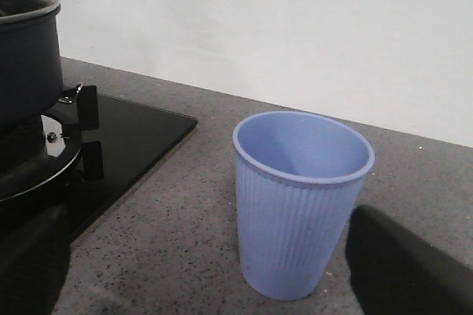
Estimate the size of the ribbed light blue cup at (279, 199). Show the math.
Real size ~ 12.1 cm
Edge pixels: (244, 277), (318, 115)
Size in the image = sqrt((318 - 244)**2 + (277 - 115)**2) = 178 px
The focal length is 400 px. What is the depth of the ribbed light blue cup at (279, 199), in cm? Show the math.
Distance = focal length * real size / size in the image = 400 * 12.1 / 178 = 27.2 cm
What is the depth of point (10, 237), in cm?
8.6
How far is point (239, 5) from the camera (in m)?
0.516
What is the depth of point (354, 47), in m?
0.486
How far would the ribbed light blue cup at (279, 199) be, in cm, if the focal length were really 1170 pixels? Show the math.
Distance = focal length * real size / size in the image = 1170 * 12.1 / 178 = 79.5 cm
